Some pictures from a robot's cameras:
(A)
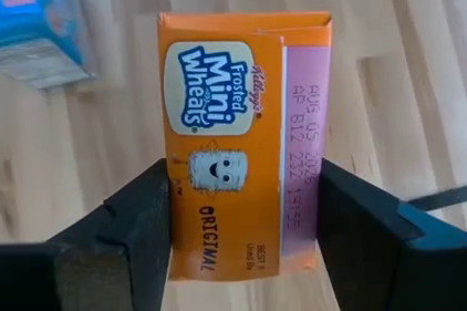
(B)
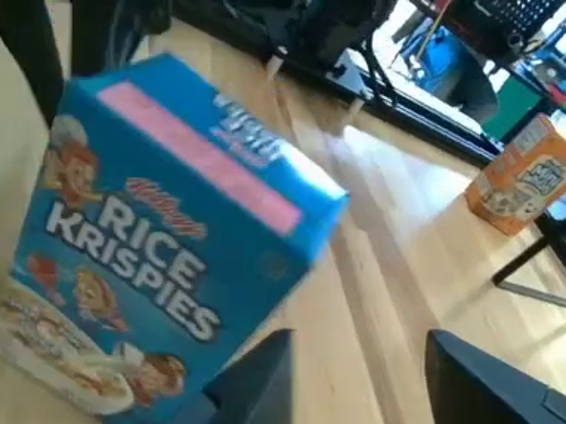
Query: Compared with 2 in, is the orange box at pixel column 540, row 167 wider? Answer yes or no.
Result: Yes
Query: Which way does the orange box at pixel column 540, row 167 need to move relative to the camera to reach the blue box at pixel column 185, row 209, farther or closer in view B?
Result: Closer
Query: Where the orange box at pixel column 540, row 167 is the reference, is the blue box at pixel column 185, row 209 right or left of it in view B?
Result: Left
